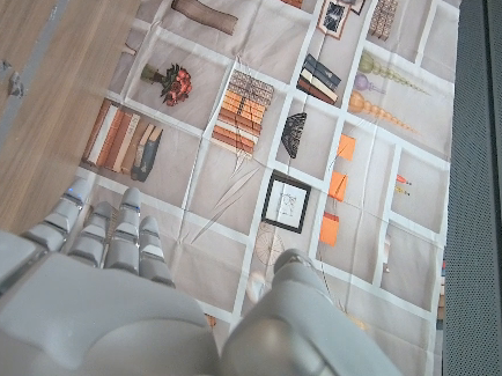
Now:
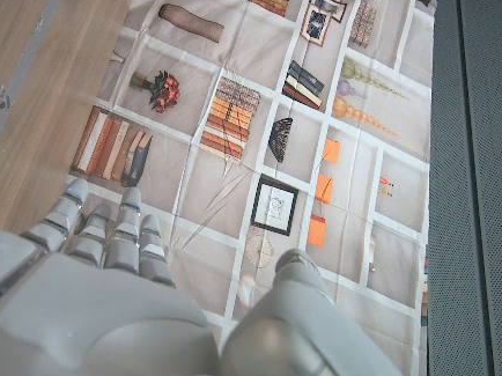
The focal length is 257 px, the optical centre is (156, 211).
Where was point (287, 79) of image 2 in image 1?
[302, 72]
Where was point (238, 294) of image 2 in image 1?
[247, 291]
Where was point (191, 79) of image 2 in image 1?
[203, 72]
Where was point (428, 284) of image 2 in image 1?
[445, 286]
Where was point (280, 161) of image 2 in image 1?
[293, 157]
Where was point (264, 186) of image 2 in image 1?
[276, 183]
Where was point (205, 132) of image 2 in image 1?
[216, 126]
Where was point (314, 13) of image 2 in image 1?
[331, 5]
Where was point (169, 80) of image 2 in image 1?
[181, 73]
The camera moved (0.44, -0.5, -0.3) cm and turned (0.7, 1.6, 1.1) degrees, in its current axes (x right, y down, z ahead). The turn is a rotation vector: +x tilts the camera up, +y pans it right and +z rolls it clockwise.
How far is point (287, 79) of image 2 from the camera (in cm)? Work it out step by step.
Same point in image 1: (302, 72)
Lens distortion: small, but non-square pixels can throw off triangulation
Depth ~ 64.9 cm
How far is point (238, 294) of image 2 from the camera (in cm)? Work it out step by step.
Same point in image 1: (247, 291)
Lens distortion: small, but non-square pixels can throw off triangulation
Depth ~ 53.4 cm
